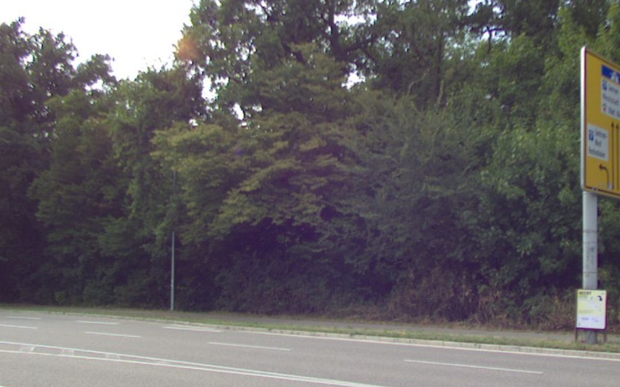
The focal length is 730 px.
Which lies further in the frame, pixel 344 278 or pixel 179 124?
pixel 179 124

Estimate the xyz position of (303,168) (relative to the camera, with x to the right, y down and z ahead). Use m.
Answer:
(-0.27, -0.97, 31.17)

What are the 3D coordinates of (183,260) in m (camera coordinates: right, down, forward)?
(-6.65, 3.45, 38.59)

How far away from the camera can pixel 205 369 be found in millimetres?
12723

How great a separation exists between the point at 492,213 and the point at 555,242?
217 centimetres

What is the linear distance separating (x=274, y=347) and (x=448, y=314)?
9.68 metres

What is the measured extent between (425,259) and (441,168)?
125 inches

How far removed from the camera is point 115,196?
135 ft

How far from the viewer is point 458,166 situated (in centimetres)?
2393

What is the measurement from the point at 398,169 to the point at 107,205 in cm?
2305

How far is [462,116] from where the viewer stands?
29.0 metres

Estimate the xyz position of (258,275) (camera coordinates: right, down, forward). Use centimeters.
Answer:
(-233, 362, 3314)

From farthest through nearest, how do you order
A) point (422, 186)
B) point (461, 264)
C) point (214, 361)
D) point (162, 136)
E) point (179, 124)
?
point (179, 124) > point (162, 136) > point (461, 264) > point (422, 186) > point (214, 361)

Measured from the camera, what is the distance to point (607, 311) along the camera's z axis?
15778mm

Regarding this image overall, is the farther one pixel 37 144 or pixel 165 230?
pixel 37 144

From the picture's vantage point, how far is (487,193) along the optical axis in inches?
914

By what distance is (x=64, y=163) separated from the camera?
1701 inches

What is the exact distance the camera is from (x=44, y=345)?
18356 millimetres

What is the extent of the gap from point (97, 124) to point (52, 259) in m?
10.5

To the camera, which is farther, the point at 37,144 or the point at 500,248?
the point at 37,144

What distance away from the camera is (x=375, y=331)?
22.6 m

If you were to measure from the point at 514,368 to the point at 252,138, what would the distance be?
18665 millimetres

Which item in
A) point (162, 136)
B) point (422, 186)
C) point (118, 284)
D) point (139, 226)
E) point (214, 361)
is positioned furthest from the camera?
point (118, 284)
